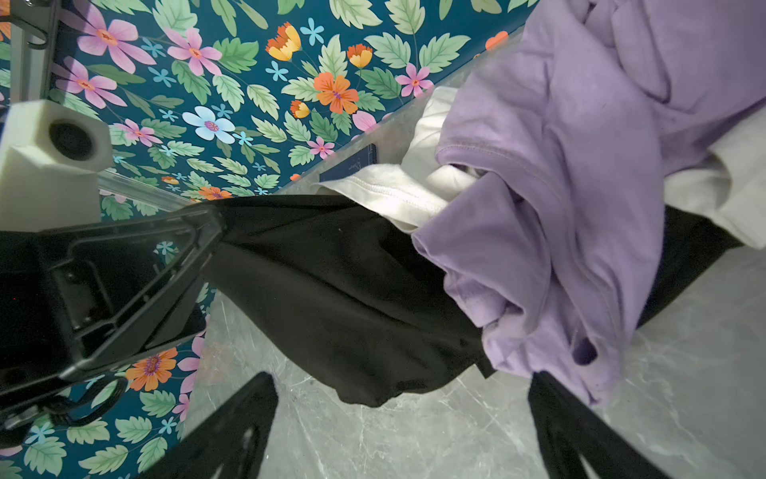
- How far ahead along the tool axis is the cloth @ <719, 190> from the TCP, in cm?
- 9.1 centimetres.
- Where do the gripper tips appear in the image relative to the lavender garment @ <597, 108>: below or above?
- Below.
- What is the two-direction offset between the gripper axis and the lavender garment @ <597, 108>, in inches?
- Right by 5.2 inches and up by 3.0 inches.
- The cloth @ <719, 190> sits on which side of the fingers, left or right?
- Right.
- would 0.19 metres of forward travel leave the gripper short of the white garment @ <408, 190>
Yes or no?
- No.
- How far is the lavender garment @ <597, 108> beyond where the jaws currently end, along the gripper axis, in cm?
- 13.0 centimetres.
